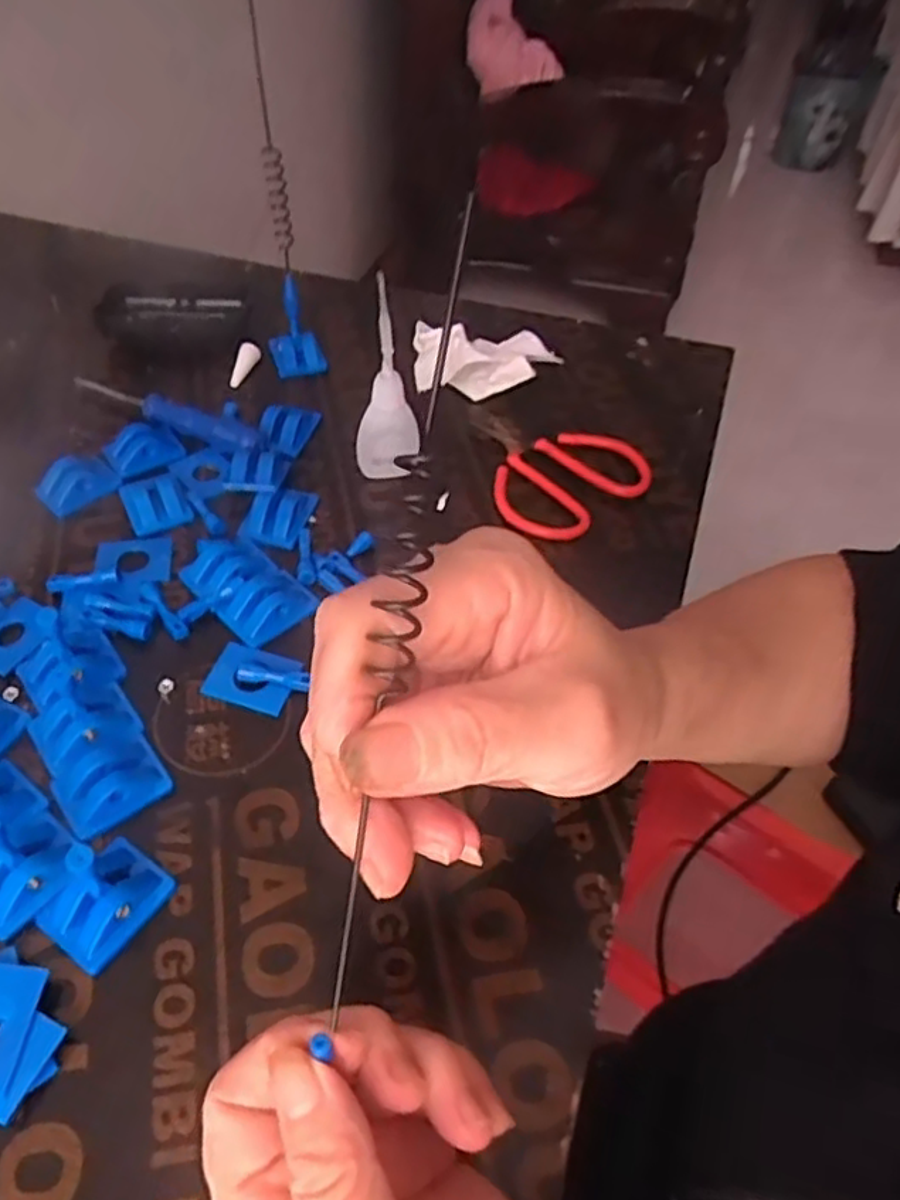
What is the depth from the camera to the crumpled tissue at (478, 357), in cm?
53.3
